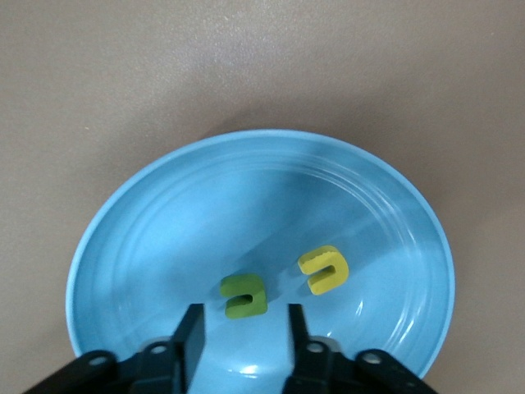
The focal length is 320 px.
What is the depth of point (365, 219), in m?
0.169
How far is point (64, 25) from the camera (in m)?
0.140
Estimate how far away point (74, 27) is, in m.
0.140
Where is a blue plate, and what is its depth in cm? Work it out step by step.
Position in the image: (235, 203)
Endpoints: (72, 265), (451, 257)
Size in the image = sqrt((451 - 72)^2 + (265 - 257)^2) = 379 px
Real size ≈ 18.3 cm
Depth = focal length * real size / size in the image = 320 * 18.3 / 379 = 15.5 cm
